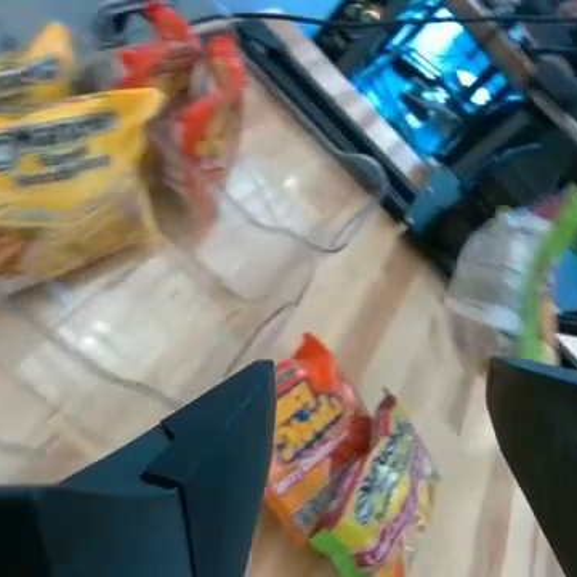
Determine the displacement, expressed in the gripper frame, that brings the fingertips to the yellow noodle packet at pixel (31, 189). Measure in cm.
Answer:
left: 18.6, up: 1.0 and forward: 20.4
